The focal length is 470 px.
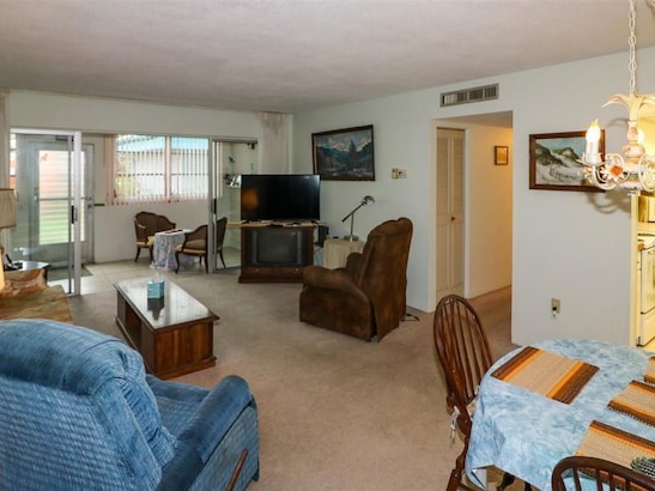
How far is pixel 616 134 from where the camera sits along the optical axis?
3.53 meters

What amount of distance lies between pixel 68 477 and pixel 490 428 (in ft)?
4.50

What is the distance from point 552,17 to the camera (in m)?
2.76

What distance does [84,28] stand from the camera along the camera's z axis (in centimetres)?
302

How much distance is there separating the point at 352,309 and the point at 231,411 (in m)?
2.50

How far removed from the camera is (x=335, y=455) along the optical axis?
259cm

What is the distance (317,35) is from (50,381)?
263 cm

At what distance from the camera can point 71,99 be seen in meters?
5.76

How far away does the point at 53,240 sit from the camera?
5.92 meters

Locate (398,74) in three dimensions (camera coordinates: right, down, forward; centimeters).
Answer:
(65, -156, 434)

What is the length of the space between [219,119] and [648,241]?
5.58 metres

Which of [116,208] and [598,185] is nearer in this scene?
[598,185]

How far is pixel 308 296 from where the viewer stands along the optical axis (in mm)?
4751

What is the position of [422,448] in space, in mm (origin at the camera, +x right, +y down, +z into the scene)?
(530, 1137, 2655)

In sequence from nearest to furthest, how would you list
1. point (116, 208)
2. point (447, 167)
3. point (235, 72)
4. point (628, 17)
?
point (628, 17)
point (235, 72)
point (447, 167)
point (116, 208)

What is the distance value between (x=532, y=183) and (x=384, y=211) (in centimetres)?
198

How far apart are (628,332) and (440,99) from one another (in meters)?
2.74

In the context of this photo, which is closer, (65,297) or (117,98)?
(65,297)

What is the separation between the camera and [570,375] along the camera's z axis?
186 cm

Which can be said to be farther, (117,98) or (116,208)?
(116,208)

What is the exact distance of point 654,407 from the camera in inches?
63.3

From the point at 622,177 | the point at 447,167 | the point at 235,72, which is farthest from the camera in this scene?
the point at 447,167

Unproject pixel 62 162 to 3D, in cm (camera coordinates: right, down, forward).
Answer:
(-322, -101, 581)
